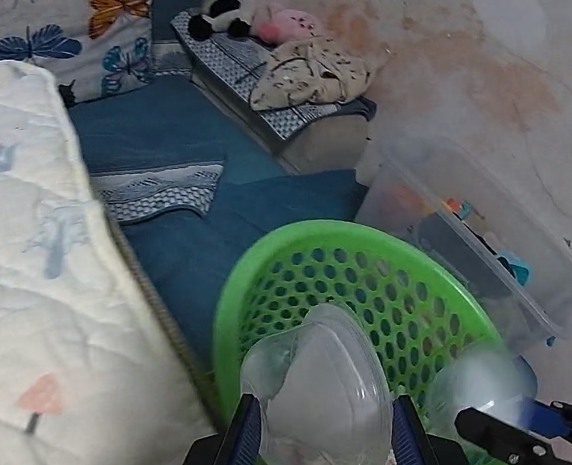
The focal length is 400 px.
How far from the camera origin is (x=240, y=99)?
100.5cm

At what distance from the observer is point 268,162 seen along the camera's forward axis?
96.8cm

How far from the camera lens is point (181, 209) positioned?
2.420ft

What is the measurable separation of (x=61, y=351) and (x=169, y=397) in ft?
0.21

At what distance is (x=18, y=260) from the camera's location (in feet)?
0.69

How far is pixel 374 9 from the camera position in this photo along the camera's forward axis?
3.058 ft

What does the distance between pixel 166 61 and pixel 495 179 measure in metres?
1.00

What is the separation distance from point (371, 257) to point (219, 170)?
0.57 metres

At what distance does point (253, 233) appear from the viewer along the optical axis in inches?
29.95

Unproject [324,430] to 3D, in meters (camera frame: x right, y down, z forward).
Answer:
(0.011, 0.060, 0.110)

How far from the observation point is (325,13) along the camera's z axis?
104.5 centimetres

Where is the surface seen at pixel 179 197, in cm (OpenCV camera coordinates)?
(-19.9, -7.0, 73.1)

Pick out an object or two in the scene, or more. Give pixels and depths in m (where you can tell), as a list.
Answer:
- blurred pale cup (483,384): 0.197 m
- clear plastic cup (324,390)

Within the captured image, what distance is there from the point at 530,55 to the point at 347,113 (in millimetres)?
452

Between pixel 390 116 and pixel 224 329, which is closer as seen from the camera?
pixel 224 329

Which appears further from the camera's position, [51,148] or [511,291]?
[511,291]

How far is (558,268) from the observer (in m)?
0.71

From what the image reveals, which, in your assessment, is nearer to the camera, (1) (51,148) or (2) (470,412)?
(2) (470,412)
